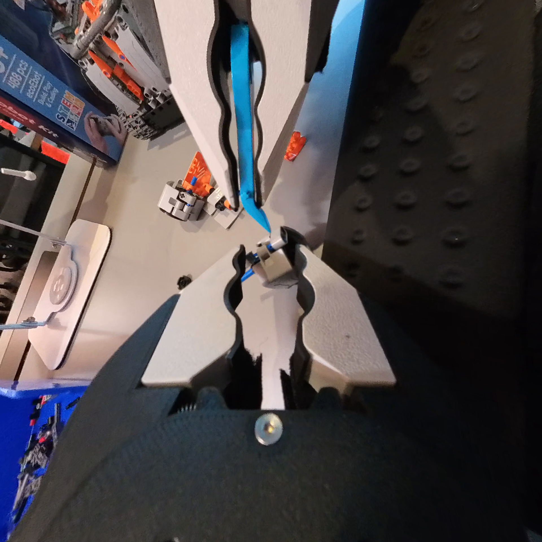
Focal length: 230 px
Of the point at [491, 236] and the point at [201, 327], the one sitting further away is the point at [491, 236].
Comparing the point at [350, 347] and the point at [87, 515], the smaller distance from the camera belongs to the point at [87, 515].
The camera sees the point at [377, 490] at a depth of 41 mm.
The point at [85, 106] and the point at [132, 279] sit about 293 mm from each other.
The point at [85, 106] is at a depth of 350 mm.
